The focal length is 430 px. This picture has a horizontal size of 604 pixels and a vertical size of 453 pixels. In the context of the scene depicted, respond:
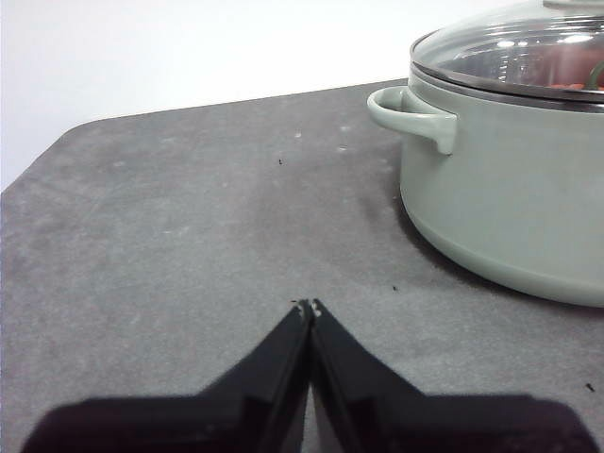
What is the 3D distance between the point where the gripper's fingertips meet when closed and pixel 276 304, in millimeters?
183

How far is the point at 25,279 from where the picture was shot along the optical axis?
367mm

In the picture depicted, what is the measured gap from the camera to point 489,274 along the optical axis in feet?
0.95

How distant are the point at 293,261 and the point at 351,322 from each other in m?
0.08

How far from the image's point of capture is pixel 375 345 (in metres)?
0.27

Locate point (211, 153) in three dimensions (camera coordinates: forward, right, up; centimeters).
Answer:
(56.3, -12.8, 9.7)

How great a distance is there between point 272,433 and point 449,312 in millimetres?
236

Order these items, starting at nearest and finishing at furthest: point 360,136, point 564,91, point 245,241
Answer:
point 564,91 → point 245,241 → point 360,136

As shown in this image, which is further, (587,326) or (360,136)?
(360,136)

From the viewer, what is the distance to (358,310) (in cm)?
29.8

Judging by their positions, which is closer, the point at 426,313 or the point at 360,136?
the point at 426,313

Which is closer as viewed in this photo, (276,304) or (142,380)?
(142,380)

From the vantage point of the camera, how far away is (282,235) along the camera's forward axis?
15.16 inches

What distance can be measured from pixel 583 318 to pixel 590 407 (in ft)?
0.22

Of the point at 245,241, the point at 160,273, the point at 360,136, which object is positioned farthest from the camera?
the point at 360,136

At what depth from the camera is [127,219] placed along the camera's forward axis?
17.14 inches

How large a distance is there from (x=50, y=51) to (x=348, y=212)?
577 millimetres

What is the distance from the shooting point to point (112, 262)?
37.4 centimetres

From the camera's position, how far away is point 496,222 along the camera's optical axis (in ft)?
0.87

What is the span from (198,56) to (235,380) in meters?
0.72

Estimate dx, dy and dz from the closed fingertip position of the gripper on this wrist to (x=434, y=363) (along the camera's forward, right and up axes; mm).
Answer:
(123, 75, -55)

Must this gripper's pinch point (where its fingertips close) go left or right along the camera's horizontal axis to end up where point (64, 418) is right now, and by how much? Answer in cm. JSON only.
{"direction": "left", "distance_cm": 3.1}

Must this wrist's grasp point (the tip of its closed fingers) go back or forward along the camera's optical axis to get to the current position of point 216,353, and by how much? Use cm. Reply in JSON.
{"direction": "forward", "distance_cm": 14.6}

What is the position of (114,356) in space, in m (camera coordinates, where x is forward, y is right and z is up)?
(0.285, -0.129, -0.086)

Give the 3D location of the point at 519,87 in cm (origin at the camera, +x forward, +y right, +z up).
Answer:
(22.6, 11.0, 7.3)

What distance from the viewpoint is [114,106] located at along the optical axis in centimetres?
72.9

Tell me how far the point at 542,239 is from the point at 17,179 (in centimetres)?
59.9
